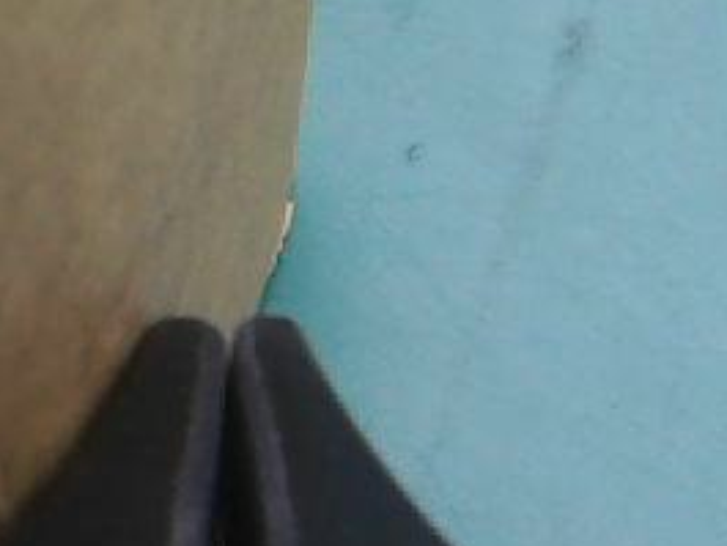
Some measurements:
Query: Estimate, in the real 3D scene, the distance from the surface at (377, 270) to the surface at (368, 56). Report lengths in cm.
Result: I'd say 4.2 cm.
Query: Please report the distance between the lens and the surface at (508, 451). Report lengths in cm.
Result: Its depth is about 24.0 cm.
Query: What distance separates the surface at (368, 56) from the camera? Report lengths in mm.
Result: Its depth is about 256 mm.
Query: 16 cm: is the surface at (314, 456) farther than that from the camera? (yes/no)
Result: no
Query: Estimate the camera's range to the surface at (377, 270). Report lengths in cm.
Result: It's roughly 24.6 cm from the lens.
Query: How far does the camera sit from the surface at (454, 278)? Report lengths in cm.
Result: Around 24.6 cm.
